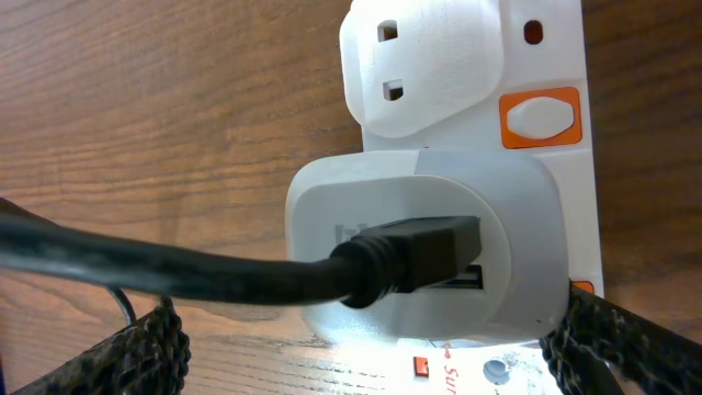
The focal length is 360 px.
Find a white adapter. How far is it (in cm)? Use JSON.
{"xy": [466, 75], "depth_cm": 9.8}
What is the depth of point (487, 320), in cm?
7.4
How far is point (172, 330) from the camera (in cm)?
8.9
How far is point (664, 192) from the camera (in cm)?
10.6
